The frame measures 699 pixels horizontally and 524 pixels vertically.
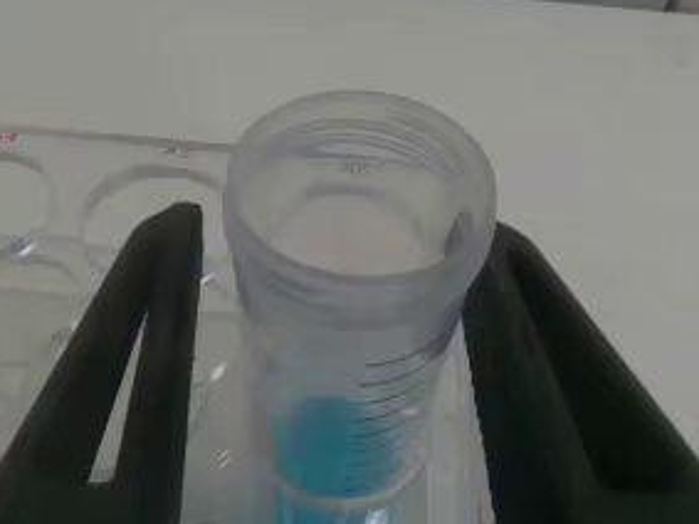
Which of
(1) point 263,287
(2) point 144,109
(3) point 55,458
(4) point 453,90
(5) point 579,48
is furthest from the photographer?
(5) point 579,48

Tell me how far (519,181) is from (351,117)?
0.552 ft

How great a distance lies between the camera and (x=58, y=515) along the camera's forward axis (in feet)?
0.238

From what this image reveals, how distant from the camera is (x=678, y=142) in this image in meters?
0.291

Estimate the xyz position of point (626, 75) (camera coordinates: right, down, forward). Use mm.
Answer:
(102, -69, 312)

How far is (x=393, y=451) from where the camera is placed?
0.131 m

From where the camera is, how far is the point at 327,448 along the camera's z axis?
12.6 centimetres

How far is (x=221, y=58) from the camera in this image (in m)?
0.298

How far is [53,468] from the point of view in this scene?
0.254ft

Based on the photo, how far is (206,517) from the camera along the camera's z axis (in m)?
0.183

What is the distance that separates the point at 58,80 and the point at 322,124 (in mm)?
205

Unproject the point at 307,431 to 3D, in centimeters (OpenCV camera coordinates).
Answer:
(-0.7, 2.6, 12.3)

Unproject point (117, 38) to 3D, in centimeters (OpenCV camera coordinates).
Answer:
(-9.0, -8.6, 30.1)

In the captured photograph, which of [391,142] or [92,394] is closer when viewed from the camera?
[92,394]

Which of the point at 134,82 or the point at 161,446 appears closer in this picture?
the point at 161,446

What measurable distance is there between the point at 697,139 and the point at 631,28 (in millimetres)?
64

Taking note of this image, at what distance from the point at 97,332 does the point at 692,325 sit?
0.194 meters

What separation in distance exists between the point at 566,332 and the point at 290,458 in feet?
0.178

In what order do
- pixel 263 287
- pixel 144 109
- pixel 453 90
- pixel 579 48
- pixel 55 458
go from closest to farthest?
pixel 55 458 → pixel 263 287 → pixel 144 109 → pixel 453 90 → pixel 579 48

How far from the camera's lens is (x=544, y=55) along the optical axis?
31.6cm

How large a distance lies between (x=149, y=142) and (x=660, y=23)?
0.688ft

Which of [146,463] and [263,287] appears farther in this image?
[263,287]

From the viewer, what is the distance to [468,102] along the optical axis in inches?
11.56
